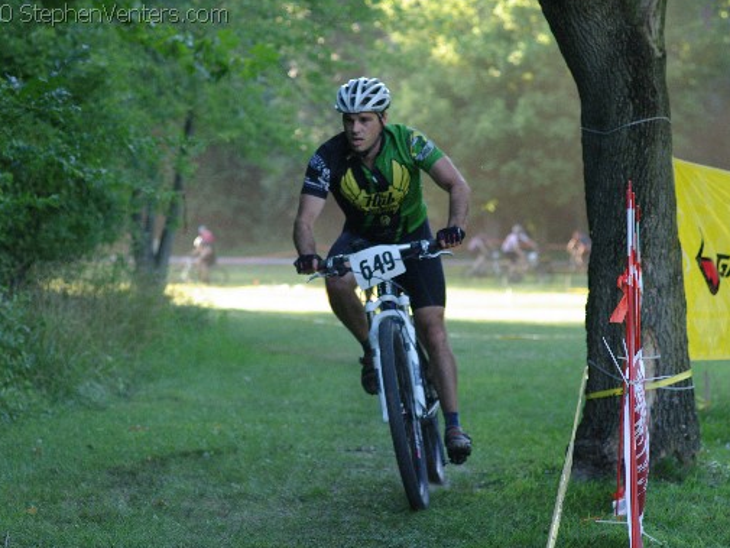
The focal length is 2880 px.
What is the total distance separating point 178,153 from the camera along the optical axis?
36.2 m

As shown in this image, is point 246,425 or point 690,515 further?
point 246,425

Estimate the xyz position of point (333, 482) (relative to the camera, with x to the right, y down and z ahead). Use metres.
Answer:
(-0.18, 1.20, 16.53)

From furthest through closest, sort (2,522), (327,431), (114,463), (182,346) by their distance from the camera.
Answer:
(182,346)
(327,431)
(114,463)
(2,522)

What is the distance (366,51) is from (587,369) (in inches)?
1521

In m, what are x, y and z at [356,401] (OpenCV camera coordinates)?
(-0.07, 1.10, 24.88)

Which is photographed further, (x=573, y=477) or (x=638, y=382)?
(x=573, y=477)

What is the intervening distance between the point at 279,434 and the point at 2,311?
84.2 inches

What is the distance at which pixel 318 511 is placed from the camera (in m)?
14.8

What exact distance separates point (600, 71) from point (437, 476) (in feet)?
8.01

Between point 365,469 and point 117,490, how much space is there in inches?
92.7

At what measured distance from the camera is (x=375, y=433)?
68.1 ft

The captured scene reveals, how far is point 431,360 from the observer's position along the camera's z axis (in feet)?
51.0

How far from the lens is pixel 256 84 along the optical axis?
41.9 metres

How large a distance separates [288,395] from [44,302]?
2366 mm

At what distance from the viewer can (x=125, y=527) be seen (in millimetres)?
13583

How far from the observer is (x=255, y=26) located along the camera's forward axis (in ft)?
130

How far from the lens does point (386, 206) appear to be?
15391 millimetres

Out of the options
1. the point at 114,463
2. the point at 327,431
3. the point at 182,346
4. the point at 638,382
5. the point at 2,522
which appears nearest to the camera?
the point at 638,382

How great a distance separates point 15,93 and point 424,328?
4.19 m

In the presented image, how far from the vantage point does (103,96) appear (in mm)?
25568

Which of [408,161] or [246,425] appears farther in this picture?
[246,425]

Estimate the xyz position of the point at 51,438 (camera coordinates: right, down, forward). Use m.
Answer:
(-2.07, 1.09, 18.96)
